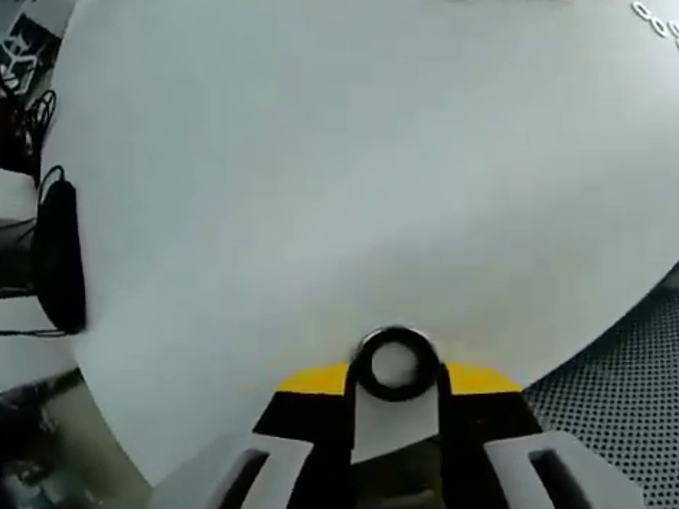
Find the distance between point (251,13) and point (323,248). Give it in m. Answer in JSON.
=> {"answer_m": 0.153}
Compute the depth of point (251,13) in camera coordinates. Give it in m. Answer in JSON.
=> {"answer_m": 0.141}
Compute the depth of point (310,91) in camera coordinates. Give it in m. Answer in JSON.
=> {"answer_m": 0.134}
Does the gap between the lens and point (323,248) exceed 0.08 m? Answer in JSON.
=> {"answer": true}
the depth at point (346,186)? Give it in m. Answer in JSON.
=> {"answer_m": 0.132}
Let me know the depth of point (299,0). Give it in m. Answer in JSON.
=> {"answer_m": 0.135}
